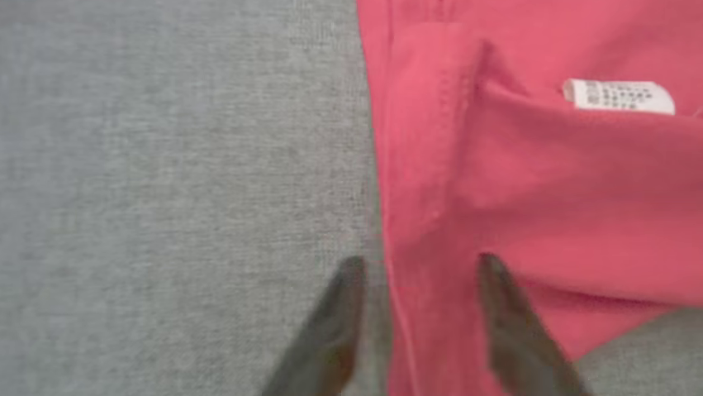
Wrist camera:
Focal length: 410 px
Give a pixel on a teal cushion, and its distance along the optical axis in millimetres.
I can't spot any teal cushion.
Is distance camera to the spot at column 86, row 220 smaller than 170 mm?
yes
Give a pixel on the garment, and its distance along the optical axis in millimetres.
column 635, row 188, 103 mm
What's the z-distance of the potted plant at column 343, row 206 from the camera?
I don't see the potted plant anywhere in the frame.
